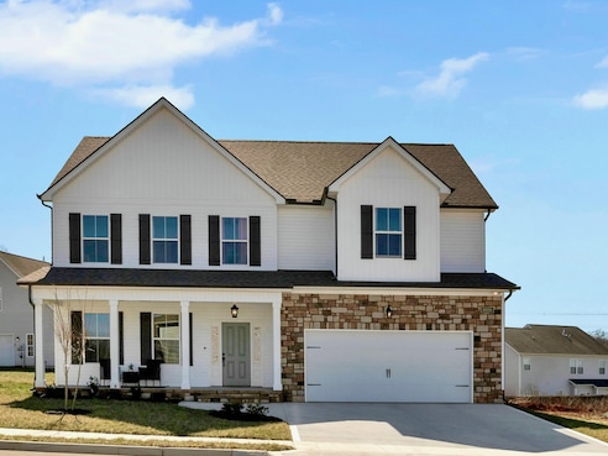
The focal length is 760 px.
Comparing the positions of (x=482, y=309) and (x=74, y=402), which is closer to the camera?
(x=74, y=402)

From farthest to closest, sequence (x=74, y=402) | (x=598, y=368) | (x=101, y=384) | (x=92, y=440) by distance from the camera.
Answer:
(x=598, y=368), (x=101, y=384), (x=74, y=402), (x=92, y=440)

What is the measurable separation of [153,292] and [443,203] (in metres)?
9.46

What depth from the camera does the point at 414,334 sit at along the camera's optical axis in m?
22.9

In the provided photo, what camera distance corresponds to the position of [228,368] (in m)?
23.2

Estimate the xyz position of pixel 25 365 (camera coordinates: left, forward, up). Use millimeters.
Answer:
(14756, 39475, -7271)

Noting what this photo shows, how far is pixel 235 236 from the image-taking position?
76.8 ft

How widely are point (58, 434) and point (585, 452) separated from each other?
10.8m

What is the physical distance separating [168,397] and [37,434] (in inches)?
268

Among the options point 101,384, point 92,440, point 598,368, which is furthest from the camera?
point 598,368

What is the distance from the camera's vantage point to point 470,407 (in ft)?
72.3

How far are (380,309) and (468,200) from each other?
15.9 ft

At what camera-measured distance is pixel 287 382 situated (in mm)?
22196

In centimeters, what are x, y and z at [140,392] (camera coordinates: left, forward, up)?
(466, 2137, -468)

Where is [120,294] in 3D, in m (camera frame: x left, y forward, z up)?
(5.29, 21.60, -1.92)

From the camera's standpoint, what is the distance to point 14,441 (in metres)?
14.1

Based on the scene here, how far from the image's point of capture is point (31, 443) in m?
14.1

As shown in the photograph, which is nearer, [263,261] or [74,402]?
[74,402]

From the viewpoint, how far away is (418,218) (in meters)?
23.1

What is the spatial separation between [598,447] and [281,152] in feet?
48.4

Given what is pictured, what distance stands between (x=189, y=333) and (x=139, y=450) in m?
8.82

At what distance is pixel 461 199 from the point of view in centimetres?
2450
